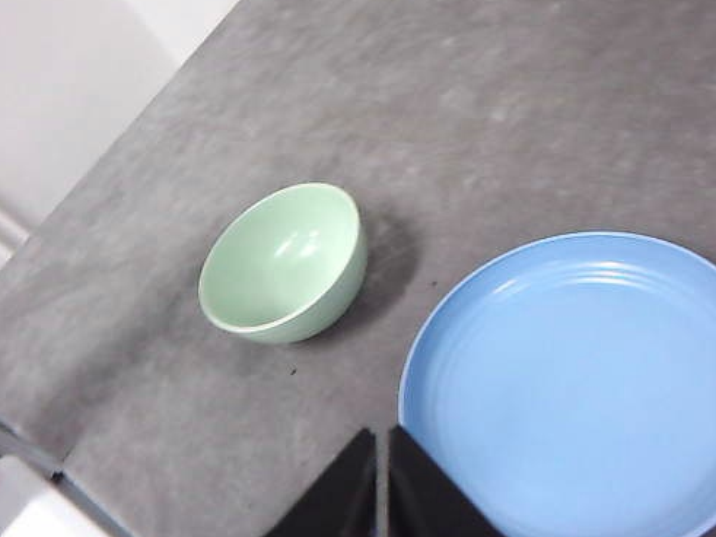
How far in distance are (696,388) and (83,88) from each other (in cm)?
127.3

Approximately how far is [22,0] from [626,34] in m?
1.08

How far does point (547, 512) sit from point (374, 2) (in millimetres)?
601

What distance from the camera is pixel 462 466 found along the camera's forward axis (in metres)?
0.37

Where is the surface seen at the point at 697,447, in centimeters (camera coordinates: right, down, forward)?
(17.0, 8.9, 32.2)

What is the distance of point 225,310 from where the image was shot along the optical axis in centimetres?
49.8

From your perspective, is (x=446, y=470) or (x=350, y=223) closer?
(x=446, y=470)

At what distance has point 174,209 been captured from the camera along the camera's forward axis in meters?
0.69

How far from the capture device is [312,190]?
517 mm

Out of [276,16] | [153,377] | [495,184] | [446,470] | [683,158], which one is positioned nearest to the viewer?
[446,470]

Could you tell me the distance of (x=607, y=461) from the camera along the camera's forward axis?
0.34m

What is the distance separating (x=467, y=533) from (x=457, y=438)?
30.8 centimetres

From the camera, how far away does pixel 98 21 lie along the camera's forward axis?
1274mm

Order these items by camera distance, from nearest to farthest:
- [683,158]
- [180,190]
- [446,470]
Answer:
1. [446,470]
2. [683,158]
3. [180,190]

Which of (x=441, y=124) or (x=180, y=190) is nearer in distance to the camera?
(x=441, y=124)

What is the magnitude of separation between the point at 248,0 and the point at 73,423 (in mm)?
620

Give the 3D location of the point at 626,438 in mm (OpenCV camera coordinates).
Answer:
(141, 89, 339)

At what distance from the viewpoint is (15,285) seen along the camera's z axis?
737 mm

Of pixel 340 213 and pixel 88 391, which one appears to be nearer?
pixel 340 213

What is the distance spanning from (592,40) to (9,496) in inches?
23.69

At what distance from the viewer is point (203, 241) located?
629 mm

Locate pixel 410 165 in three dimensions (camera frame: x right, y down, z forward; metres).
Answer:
(0.044, -0.087, 0.557)

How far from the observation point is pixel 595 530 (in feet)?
1.04
